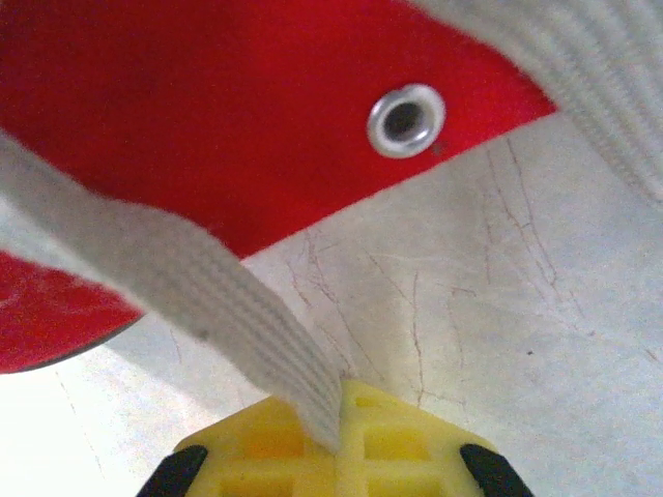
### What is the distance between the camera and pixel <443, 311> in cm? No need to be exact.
around 9 cm

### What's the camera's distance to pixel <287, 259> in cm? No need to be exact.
around 9 cm

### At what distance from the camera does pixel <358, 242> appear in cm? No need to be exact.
around 9 cm

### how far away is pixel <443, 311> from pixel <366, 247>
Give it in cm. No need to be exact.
around 2 cm

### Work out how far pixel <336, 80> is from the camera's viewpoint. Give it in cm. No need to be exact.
around 4 cm

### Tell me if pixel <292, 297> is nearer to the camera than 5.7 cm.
no

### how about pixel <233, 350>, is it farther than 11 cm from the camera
no

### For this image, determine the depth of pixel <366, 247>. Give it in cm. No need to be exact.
around 9 cm

